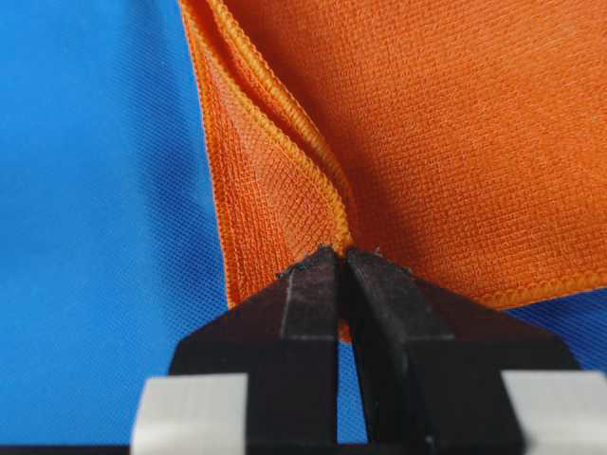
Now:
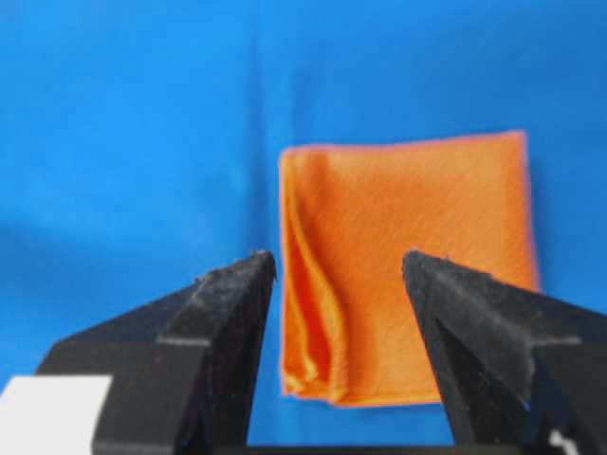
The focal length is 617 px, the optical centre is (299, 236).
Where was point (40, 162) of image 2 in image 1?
out of view
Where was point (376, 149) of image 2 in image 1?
out of view
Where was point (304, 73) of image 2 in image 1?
out of view
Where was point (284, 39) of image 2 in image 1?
out of view
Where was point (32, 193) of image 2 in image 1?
out of view
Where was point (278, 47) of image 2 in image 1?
out of view
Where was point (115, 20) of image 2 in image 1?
out of view
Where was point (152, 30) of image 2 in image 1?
out of view
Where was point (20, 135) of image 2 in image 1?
out of view
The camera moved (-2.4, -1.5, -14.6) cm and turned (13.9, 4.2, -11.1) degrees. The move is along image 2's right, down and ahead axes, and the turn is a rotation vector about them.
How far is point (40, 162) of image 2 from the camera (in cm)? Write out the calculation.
Same point in image 1: out of view, so can't triangulate
Depth ≈ 39.9 cm
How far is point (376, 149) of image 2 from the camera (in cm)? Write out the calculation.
Same point in image 1: out of view, so can't triangulate
Depth ≈ 38.0 cm
